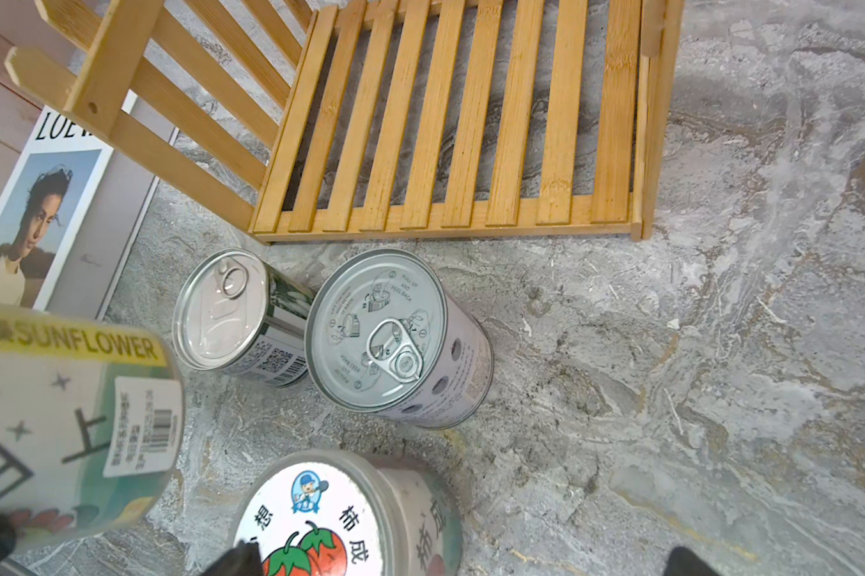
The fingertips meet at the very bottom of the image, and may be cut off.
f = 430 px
**Question:** Which way should the end effector shift to line up with the tomato jar @ (351, 523), left or right?
**Answer:** left

**Question:** What forward advance puts the fingertips level with the tomato jar @ (351, 523)? (Unit: cm)
**Answer:** 5.8 centimetres

